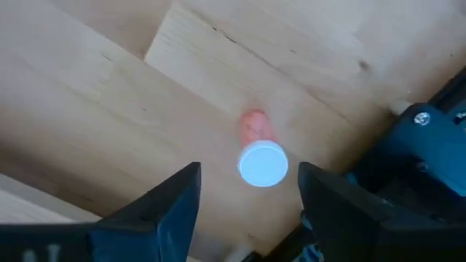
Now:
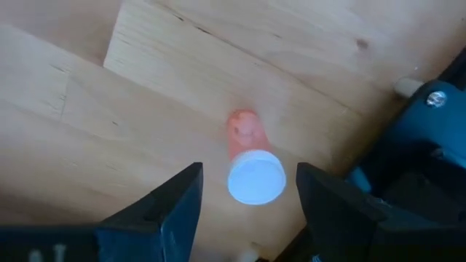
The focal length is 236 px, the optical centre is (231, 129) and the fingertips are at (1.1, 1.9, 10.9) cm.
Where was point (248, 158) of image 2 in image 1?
[257, 146]
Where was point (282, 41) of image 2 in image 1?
[296, 56]
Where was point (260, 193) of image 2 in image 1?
[266, 175]
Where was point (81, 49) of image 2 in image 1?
[128, 44]
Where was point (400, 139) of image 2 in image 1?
[389, 151]
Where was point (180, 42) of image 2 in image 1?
[211, 47]
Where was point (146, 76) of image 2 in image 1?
[179, 73]
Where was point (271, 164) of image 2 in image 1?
[276, 152]
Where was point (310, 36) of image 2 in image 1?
[321, 54]
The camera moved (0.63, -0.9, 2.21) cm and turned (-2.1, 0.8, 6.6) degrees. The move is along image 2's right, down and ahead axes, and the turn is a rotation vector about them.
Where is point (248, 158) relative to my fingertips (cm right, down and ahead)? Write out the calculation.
Same point in image 1: (257, 146)
Lens distortion: small
Without the rotation = (257, 146) rotated by (2.1, -0.8, -6.6) degrees = (255, 134)
Parallax in y = 134 - 158 = -24 px
Pixels from centre = 134 - 129 = 5 px
Depth = (focal length * move down - pixels from centre * move ahead) / parallax = (236 * (-0.9) - 5 * 2.21) / (-24) = (-212.4 - 11.05) / (-24) = -223.45 / (-24) = 9.3 cm
Right of the camera = (x - centre x) * depth / focal length = (248 - 231) * 9.3 / 236 = 0.7 cm
Down from the camera = (y - centre y) * depth / focal length = (158 - 129) * 9.3 / 236 = 1.1 cm
Offset = (right, down, depth) - fingertips = (0.7, 1.1, 9.3) - (1.1, 1.9, 10.9) = (-0.4, -0.8, -1.6) cm
Between the fingers? maybe
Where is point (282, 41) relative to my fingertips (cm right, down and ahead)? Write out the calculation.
Same point in image 1: (296, 56)
Lens distortion: small
Without the rotation = (296, 56) rotated by (2.1, -0.8, -6.6) degrees = (284, 40)
Parallax in x = 284 - 282 = 2 px, too small to triangulate
Depth ≈ 12.5 cm
Right of the camera = (x - centre x) * depth / focal length = (282 - 231) * 12.5 / 236 = 2.7 cm
Down from the camera = (y - centre y) * depth / focal length = (41 - 129) * 12.5 / 236 = -4.7 cm
Offset = (right, down, depth) - fingertips = (2.7, -4.7, 12.5) - (1.1, 1.9, 10.9) = (1.6, -6.6, 1.6) cm
Between the fingers? no
